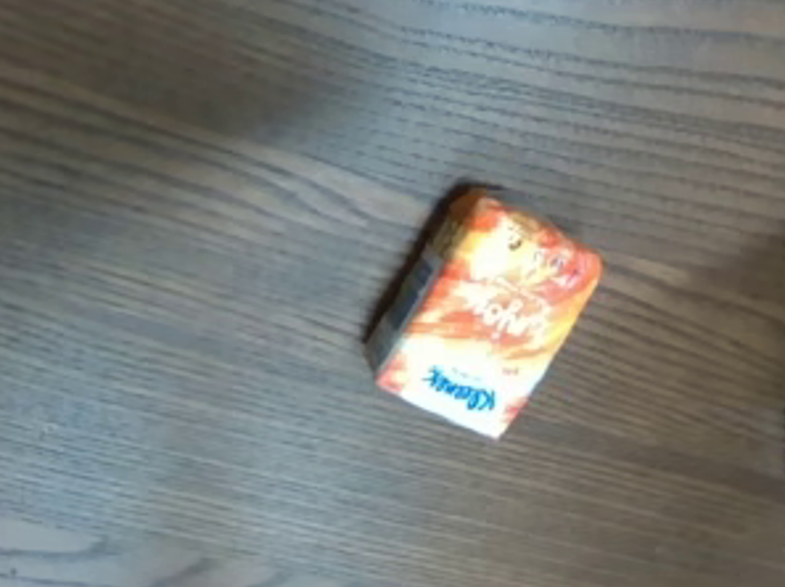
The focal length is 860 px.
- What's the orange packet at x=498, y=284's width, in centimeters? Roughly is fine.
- Something like 6 cm.
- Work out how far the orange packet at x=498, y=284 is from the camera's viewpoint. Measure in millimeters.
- 284 mm.
